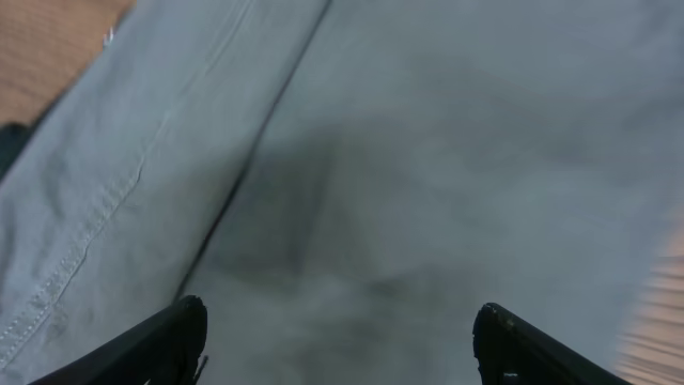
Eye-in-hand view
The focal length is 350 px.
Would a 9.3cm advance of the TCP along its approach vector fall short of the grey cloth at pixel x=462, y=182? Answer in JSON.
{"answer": false}
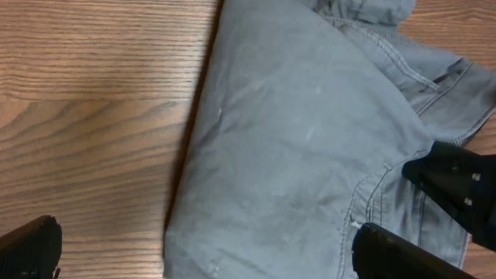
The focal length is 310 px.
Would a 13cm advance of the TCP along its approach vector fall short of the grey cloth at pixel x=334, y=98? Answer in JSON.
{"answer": true}
